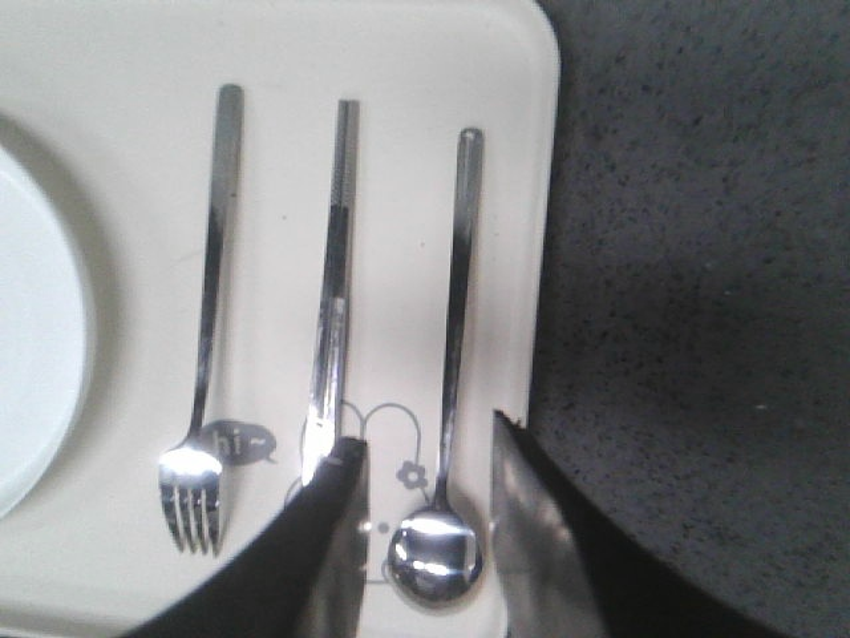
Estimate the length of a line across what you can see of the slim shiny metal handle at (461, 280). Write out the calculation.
True span ≈ 14.1 cm
Edge pixels: (446, 505), (472, 129)
Apparent span = √((472 - 446)² + (505 - 129)²) = 377 px
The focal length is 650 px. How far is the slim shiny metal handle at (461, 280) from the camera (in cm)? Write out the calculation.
Distance from the camera = focal length · true span / apparent span = 650 · 14.1 / 377 = 24.3 cm
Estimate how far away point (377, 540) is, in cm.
25.3
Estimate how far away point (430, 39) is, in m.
0.247
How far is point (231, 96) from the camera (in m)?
0.256
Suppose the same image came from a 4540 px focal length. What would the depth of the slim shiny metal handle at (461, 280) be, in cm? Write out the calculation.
Distance from the camera = focal length · true span / apparent span = 4540 · 14.1 / 377 = 169.8 cm
